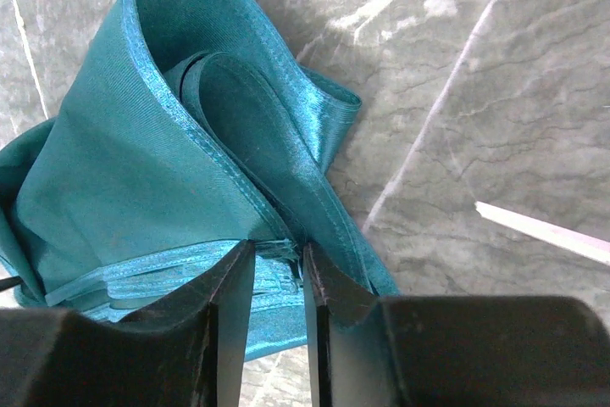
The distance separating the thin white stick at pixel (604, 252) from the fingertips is 10.6 centimetres.
